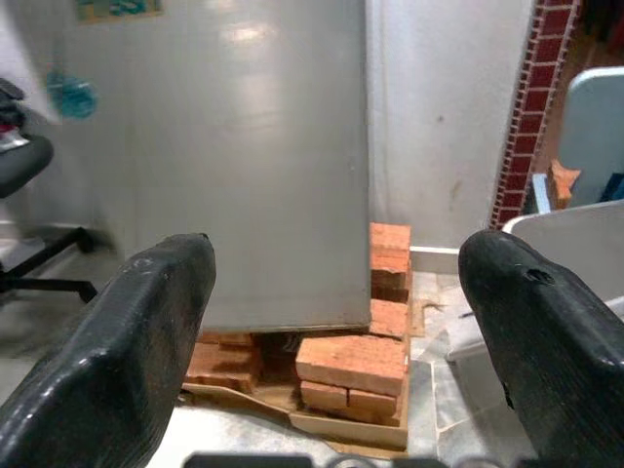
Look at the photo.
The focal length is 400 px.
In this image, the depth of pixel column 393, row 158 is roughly 102 centimetres.
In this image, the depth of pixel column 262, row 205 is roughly 64 centimetres.
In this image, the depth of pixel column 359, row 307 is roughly 78 centimetres.
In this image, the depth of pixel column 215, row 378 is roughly 91 centimetres.
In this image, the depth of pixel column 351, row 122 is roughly 54 centimetres.
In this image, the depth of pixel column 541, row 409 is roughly 7 centimetres.
